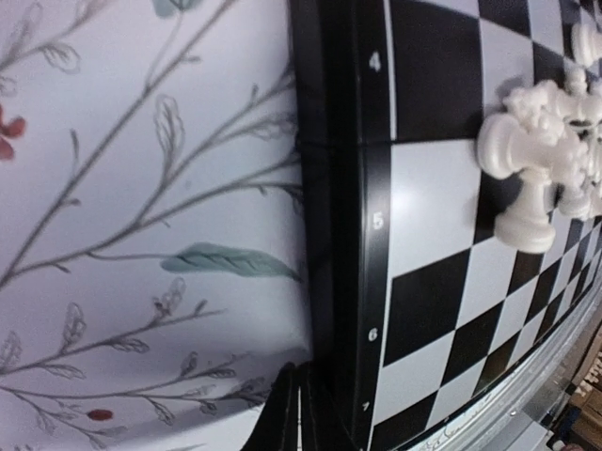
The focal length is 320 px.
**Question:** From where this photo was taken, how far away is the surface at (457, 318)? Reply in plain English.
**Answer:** Around 93 mm.

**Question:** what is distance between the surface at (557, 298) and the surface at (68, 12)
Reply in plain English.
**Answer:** About 248 mm apart.

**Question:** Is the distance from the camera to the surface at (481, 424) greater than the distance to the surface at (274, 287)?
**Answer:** Yep

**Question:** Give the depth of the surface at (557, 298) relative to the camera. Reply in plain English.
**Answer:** It's roughly 150 mm from the lens.

